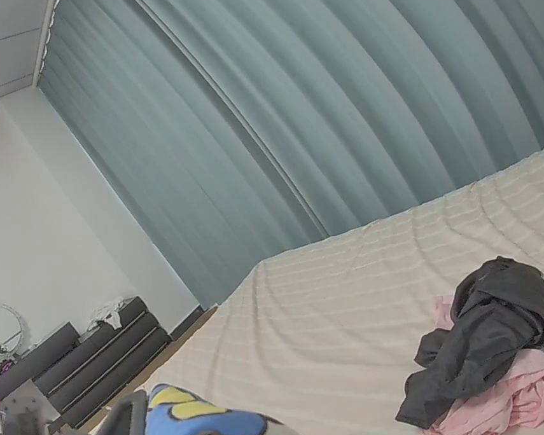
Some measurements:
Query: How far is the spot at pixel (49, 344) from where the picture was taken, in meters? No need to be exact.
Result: about 2.08 m
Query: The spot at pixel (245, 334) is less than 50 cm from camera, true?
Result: no
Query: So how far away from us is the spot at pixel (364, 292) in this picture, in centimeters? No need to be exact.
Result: about 107 cm
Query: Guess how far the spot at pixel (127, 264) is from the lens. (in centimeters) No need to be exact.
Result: about 277 cm
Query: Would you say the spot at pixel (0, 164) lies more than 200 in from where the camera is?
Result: no
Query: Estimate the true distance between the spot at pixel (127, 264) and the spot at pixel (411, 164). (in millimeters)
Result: about 2378 mm
